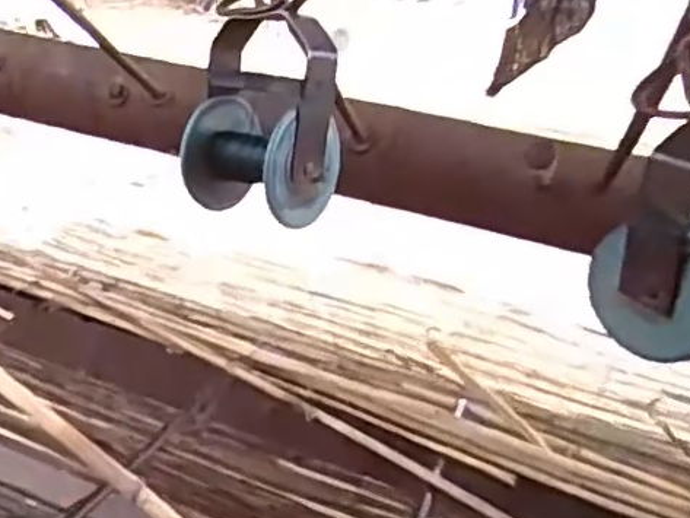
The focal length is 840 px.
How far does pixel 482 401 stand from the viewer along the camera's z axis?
61.6 cm

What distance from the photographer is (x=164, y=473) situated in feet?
2.955

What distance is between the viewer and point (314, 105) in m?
0.301

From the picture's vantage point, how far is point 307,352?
660 mm

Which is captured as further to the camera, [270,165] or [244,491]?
[244,491]

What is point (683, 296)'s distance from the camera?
290 millimetres

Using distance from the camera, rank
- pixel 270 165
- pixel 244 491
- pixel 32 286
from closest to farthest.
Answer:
pixel 270 165, pixel 32 286, pixel 244 491

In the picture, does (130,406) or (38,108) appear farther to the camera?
(130,406)

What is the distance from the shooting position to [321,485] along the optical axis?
2.762 ft

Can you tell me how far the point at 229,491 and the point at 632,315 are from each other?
64.6 centimetres

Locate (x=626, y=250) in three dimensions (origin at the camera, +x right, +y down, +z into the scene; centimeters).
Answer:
(9.2, -0.4, 29.9)

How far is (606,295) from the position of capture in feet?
1.021

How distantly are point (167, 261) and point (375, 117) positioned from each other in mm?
2133

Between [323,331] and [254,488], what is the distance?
1.418 metres

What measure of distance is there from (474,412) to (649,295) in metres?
0.322

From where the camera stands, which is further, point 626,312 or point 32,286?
point 32,286

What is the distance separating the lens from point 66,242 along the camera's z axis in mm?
2664

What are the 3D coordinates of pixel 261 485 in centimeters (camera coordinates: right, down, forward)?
(-8.7, 22.6, 86.1)

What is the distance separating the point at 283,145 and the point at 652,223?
4.81 inches

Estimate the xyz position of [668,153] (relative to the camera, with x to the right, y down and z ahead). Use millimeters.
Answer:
(100, -34, 281)

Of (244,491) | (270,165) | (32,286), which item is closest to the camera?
(270,165)

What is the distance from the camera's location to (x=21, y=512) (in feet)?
2.112

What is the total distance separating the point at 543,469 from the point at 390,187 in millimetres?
192
